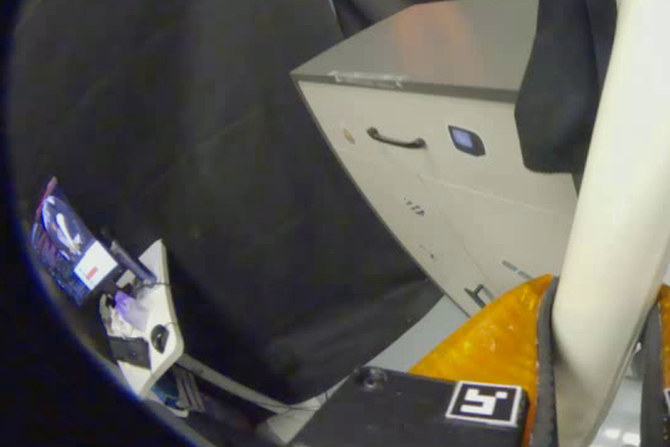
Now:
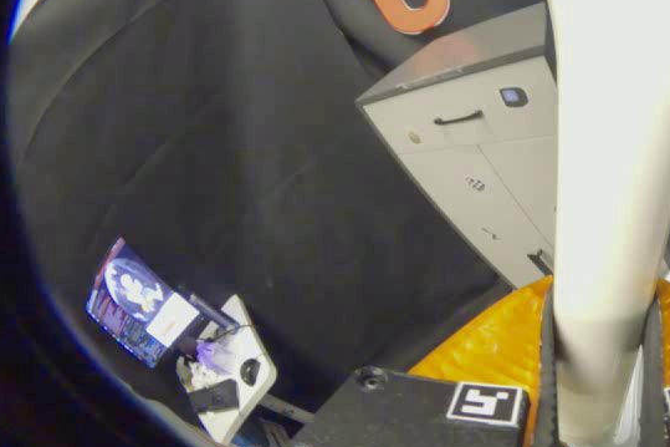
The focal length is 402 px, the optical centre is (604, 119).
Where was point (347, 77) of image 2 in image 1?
[311, 25]
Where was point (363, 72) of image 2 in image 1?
[335, 21]
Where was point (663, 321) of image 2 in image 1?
on the gripper
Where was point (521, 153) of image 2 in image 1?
[466, 199]
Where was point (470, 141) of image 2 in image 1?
[410, 166]
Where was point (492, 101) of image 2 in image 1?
[440, 136]
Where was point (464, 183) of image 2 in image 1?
[402, 202]
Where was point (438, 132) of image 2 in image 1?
[374, 144]
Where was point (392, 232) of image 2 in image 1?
[333, 204]
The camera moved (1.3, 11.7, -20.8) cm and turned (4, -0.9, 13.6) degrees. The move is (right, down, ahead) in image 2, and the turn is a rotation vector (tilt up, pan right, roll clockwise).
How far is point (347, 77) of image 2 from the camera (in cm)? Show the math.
Match in image 1: (311, 25)
Lens distortion: too large to triangulate
Estimated depth ≈ 109.0 cm
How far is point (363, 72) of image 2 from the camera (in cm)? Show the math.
Match in image 1: (335, 21)
Lens distortion: too large to triangulate
Estimated depth ≈ 113.9 cm
